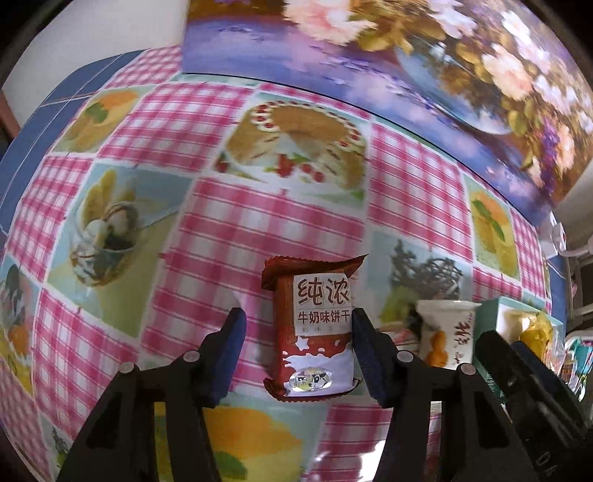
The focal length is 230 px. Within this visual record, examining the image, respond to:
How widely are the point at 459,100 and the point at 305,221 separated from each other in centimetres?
22.1

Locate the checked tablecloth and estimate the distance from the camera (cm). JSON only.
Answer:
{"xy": [259, 223], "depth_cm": 14.5}

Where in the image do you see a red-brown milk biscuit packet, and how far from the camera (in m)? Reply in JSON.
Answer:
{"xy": [311, 334], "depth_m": 0.106}

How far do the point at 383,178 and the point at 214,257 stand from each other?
0.479 ft

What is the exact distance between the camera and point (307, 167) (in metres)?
0.164

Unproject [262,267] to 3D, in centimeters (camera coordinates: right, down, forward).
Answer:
(-2.0, 0.8, 13.7)

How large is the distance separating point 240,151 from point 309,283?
0.115 m

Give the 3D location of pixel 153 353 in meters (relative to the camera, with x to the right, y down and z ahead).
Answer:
(-0.086, 0.060, 0.109)

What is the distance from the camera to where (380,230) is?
15.8 centimetres

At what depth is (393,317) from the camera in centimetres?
14.1

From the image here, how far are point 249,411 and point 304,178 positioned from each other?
16.1cm

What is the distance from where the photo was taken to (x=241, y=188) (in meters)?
0.149

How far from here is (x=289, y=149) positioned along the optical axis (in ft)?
0.547

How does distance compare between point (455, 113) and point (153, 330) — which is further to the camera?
point (455, 113)

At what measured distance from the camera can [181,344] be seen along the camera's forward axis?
11.5 centimetres

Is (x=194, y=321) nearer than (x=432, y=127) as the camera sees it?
Yes

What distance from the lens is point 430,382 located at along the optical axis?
0.058 meters

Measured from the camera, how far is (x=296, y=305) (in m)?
0.110

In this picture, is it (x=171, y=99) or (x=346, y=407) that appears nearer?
(x=346, y=407)
